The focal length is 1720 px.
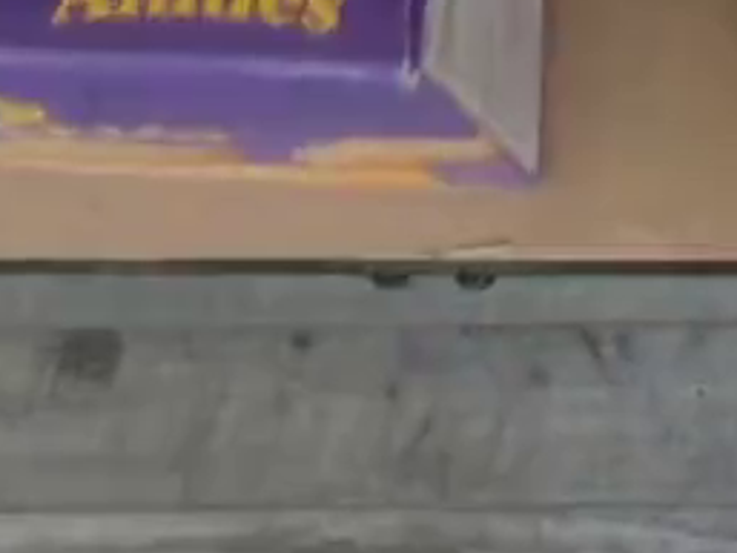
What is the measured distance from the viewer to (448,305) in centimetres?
45.7

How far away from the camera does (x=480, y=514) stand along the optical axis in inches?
17.91

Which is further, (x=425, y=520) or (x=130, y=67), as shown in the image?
(x=425, y=520)

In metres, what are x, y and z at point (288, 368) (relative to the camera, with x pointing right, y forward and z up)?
(-0.021, 0.464, -0.024)

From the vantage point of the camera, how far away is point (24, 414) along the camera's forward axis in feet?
1.559

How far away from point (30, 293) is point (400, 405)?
0.102 meters

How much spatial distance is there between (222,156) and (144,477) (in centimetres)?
19.4

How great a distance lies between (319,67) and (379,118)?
1.49 inches

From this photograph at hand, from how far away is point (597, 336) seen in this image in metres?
0.451

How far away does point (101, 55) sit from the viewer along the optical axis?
7.62 inches

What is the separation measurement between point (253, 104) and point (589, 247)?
178 mm

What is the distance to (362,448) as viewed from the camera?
1.510ft

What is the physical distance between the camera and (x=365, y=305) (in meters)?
0.461

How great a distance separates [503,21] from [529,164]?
6.9 centimetres

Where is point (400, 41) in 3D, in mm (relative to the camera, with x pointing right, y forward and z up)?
(3, 188, 26)

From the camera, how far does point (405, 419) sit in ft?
1.505

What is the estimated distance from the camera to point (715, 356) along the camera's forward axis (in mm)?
446

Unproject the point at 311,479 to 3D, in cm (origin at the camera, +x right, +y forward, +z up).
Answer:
(-1.5, 46.2, -5.3)

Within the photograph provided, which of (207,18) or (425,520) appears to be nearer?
(207,18)

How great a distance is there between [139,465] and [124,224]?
0.092m
